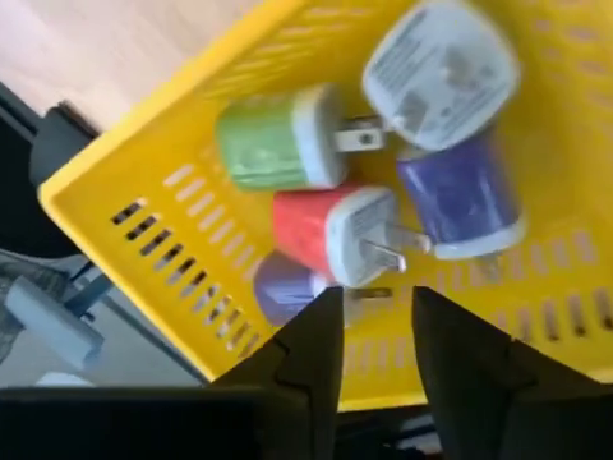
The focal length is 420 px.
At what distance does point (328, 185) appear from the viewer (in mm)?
121

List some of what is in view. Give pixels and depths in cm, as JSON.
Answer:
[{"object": "yellow tray", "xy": [157, 274], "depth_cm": 15.4}]

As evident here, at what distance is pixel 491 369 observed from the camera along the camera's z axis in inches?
2.41

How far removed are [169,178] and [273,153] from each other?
0.190 ft

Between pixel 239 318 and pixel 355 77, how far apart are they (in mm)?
104

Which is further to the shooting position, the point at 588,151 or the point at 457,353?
the point at 588,151

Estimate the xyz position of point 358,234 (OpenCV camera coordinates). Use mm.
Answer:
(16, 1, 122)

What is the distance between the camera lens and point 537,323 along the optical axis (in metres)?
0.129

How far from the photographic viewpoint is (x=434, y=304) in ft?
0.298

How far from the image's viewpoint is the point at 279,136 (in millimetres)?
115

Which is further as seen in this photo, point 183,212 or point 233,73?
point 183,212

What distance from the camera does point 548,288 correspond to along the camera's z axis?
13.3cm

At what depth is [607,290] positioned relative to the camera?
120mm

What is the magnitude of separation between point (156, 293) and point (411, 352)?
0.317 ft

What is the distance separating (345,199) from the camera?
0.401 feet

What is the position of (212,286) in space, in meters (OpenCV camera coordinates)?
(-0.037, 0.023, 0.168)

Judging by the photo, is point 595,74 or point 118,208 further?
point 118,208

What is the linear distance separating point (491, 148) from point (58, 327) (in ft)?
1.298
